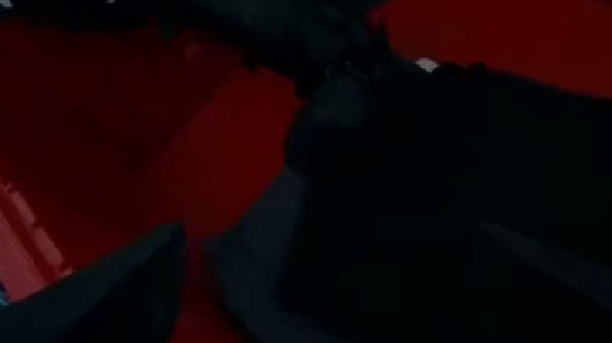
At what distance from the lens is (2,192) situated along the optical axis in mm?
227

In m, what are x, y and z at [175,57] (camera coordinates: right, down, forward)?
(-0.119, -0.103, 0.416)

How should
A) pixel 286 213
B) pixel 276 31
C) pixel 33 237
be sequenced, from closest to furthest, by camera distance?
pixel 33 237, pixel 276 31, pixel 286 213

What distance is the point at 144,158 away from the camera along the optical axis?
1.485 ft

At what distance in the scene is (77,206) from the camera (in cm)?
29.0

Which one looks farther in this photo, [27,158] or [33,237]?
[27,158]

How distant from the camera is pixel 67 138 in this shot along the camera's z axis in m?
0.376

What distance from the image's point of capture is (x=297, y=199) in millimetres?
356

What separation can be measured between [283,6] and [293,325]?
199 millimetres

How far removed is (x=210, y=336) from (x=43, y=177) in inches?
5.70

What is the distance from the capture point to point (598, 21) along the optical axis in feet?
1.224

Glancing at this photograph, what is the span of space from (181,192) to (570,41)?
1.170 feet

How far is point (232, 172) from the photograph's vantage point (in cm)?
43.1

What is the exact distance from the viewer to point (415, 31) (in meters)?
0.427

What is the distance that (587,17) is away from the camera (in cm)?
37.8

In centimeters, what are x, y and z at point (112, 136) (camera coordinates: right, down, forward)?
(-17.5, -3.1, 41.4)

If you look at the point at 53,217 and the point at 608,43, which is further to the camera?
the point at 608,43

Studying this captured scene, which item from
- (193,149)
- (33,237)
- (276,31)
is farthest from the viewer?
(193,149)

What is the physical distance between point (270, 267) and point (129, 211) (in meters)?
0.160

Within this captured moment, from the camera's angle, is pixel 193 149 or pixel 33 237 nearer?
pixel 33 237

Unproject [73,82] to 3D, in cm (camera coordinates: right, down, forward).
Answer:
(-18.5, -7.0, 36.0)

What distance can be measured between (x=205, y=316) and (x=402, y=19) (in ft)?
1.034

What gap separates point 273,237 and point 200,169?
0.133 metres
